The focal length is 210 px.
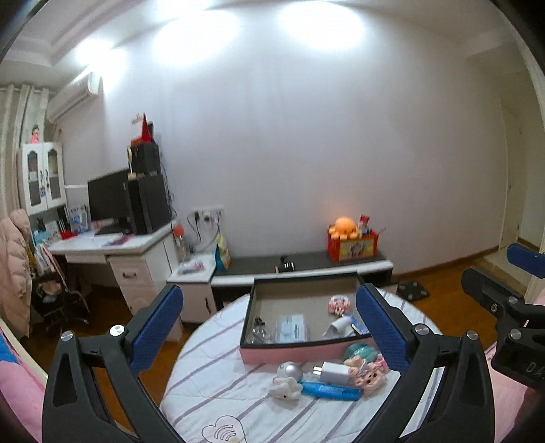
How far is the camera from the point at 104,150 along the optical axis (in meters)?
1.349

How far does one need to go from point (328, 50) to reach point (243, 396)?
189.7 cm

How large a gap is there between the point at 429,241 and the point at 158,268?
2204 mm

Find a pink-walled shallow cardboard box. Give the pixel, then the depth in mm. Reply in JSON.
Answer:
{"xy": [290, 352], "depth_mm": 320}

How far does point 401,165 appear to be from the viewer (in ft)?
4.468

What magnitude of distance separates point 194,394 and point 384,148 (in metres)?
1.707

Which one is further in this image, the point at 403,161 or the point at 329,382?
the point at 403,161

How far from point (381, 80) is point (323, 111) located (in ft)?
2.042

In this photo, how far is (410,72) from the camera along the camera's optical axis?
1.127 m

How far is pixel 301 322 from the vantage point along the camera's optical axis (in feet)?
1.279

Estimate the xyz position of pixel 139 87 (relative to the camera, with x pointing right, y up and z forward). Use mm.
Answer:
(-1054, 1130, 1213)

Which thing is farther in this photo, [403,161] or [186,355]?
[403,161]

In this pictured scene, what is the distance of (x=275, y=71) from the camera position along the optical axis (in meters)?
1.203

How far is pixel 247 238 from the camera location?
152.2 centimetres

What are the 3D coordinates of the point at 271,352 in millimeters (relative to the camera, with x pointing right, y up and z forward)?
(6, -227, 323)

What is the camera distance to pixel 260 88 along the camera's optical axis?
1243 mm

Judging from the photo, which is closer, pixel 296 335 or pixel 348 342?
pixel 348 342

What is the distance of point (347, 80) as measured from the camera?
3.953 ft
